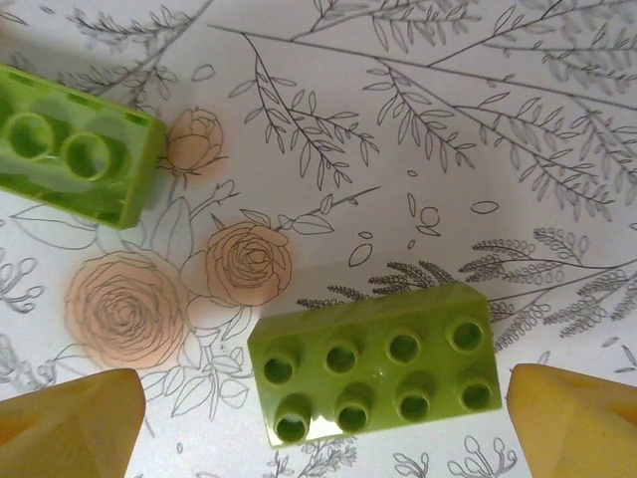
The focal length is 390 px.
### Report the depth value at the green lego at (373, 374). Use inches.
4 in

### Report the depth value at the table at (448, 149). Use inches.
4 in

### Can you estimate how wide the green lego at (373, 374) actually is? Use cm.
3 cm

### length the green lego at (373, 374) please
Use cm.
6 cm

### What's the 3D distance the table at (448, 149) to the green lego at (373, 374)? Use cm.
7 cm

